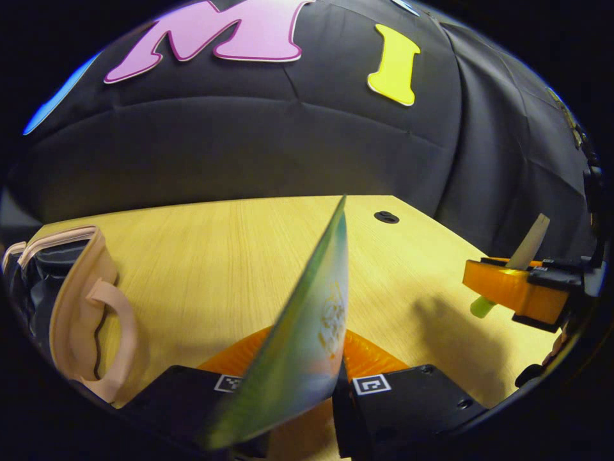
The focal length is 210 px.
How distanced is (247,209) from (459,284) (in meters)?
0.42

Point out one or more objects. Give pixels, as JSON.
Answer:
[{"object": "open suitcase", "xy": [80, 307]}]

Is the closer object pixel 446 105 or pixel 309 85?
pixel 309 85

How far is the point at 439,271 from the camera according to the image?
0.881 feet

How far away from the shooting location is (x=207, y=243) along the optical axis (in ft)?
0.94

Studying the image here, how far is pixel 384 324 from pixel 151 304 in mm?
258

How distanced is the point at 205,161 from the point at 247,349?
1.203 feet

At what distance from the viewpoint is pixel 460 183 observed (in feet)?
1.81

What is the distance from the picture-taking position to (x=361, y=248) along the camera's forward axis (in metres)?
0.31

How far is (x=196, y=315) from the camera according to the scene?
171 mm

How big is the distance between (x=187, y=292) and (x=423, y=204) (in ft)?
2.30

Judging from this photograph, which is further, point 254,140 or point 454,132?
point 454,132

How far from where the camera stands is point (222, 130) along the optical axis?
1.000ft

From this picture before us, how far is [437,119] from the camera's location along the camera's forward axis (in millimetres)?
416

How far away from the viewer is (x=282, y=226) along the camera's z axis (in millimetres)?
349

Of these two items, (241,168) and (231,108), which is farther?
(241,168)

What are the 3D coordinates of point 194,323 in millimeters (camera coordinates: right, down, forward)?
(-111, 104, 161)

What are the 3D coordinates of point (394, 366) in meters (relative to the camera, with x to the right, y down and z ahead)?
(0.044, 0.076, 0.074)
